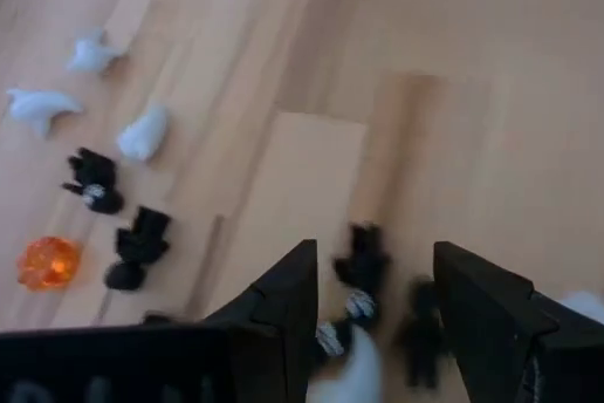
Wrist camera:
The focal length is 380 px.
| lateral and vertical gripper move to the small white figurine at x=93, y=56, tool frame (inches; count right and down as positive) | (-5.6, -2.2) |
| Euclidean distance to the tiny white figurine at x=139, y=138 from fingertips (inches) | 5.0 |
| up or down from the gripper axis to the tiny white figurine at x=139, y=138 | up |
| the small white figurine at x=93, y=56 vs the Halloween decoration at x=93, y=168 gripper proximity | Halloween decoration |
